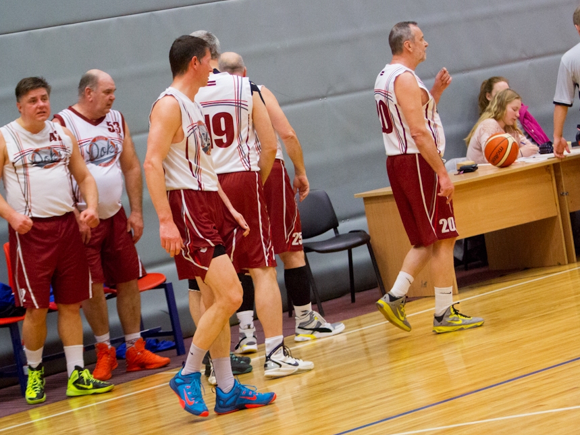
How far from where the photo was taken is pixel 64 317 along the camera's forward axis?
29.4 feet

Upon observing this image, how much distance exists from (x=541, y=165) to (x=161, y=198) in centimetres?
614

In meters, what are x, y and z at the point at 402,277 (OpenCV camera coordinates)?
(0.63, 0.34, 8.47)

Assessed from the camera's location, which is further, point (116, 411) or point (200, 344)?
point (116, 411)

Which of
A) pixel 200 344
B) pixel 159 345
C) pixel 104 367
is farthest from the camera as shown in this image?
pixel 159 345

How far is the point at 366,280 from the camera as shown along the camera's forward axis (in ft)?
42.8

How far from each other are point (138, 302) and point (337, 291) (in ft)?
10.2

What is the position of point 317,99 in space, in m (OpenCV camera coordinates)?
(0.24, -1.03, 13.18)

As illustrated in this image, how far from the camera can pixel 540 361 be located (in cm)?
617

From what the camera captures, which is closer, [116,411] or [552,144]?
[116,411]

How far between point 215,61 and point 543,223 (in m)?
4.58

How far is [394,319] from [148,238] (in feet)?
12.6

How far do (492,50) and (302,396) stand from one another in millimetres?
8663

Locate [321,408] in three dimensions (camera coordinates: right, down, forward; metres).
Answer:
(0.12, 0.76, 6.04)

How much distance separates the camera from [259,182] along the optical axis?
26.3ft

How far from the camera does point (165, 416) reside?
684cm

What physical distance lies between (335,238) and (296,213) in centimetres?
235

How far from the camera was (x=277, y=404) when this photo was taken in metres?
6.44

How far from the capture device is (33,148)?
885 centimetres

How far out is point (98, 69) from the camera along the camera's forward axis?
10.9 metres

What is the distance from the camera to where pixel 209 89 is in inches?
306

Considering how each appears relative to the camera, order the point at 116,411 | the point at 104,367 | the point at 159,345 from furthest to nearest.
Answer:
the point at 159,345
the point at 104,367
the point at 116,411

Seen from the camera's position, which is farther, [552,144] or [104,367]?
[552,144]
